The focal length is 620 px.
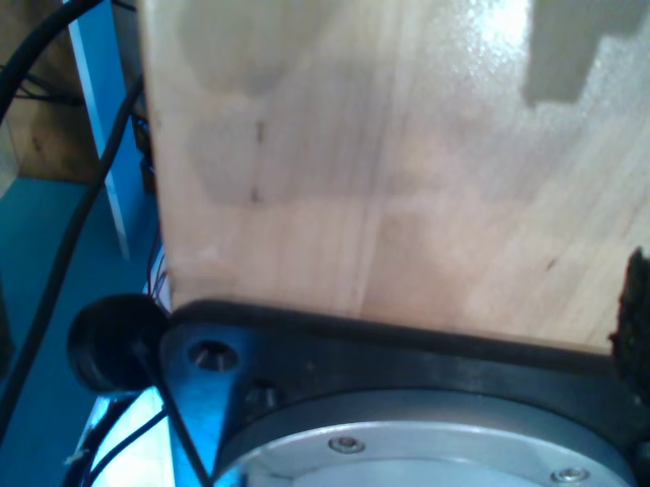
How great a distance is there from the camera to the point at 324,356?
5.16 inches

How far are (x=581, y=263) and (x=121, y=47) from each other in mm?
913

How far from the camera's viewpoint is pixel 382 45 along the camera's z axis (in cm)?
8.8

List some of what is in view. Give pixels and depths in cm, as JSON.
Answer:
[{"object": "black base plate", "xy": [405, 355], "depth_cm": 12.8}]

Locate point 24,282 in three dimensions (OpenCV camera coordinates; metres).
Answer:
(-0.527, 0.062, 1.104)

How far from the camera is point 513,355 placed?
0.128 metres

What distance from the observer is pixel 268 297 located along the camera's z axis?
0.128 metres

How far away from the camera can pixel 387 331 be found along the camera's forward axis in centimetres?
12.9

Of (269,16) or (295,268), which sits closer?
(269,16)

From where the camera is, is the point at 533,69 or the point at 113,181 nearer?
the point at 533,69

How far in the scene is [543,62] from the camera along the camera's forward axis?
0.088 metres

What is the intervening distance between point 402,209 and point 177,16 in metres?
0.048

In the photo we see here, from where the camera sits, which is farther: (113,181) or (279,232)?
(113,181)

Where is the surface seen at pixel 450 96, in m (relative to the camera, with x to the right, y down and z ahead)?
(0.019, -0.022, 0.093)

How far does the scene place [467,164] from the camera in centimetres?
10.1

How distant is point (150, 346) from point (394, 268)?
59mm

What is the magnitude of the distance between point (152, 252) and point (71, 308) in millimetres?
157

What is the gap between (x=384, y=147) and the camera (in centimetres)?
9.9
